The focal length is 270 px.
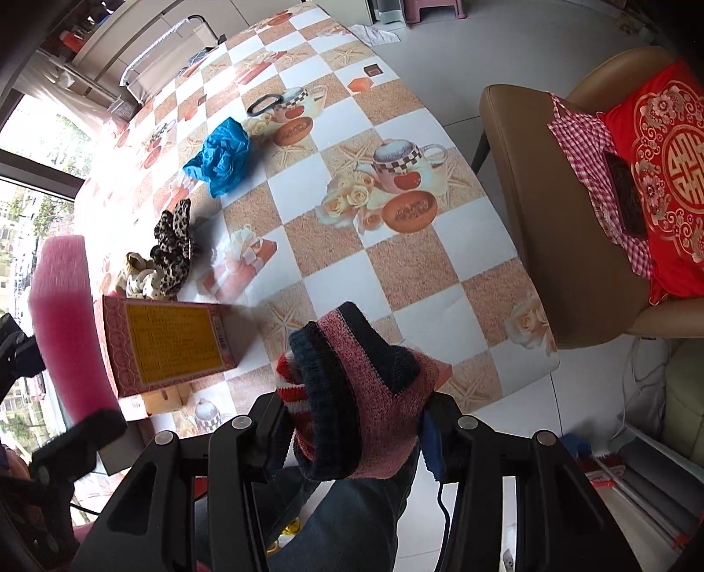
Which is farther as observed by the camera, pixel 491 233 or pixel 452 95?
pixel 452 95

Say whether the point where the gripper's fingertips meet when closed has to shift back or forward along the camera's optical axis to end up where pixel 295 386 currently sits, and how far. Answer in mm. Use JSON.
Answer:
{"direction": "back", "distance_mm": 39}

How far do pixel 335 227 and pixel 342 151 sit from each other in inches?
3.47

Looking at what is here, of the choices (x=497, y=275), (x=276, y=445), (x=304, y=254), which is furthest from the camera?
(x=304, y=254)

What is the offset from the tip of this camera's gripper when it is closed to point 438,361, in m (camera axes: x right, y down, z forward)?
(0.070, 0.015, 0.094)

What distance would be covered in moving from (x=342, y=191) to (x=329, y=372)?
21.3 centimetres

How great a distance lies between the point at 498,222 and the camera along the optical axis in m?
0.219

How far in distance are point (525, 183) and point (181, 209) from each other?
1.519 ft

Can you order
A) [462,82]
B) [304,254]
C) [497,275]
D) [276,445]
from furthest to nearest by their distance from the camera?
[462,82] → [304,254] → [497,275] → [276,445]

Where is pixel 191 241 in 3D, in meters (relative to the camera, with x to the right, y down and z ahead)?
(-0.186, -0.067, 0.264)

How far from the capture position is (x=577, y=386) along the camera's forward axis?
2.121 ft

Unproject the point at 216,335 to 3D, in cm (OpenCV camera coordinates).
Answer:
(-14.6, 3.7, 25.8)

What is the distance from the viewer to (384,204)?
245 mm

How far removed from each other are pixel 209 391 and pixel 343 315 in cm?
26.3

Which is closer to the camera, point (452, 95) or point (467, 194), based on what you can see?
point (467, 194)

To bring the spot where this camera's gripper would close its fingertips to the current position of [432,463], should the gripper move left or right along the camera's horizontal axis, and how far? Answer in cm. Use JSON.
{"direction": "right", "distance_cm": 2.3}

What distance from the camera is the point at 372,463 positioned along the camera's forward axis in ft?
0.268

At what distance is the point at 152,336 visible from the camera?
17.4 cm

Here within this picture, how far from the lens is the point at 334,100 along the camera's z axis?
0.862ft

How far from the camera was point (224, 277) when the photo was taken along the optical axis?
279 mm

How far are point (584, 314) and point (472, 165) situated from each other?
486mm

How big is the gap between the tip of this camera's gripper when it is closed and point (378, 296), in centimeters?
12.1

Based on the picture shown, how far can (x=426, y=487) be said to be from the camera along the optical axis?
30.16 inches

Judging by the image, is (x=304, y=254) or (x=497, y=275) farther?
(x=304, y=254)

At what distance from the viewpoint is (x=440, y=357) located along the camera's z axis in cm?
22.3

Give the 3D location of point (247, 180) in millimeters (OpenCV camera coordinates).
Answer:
(-126, -141, 279)

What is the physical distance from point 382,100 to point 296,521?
1212 mm
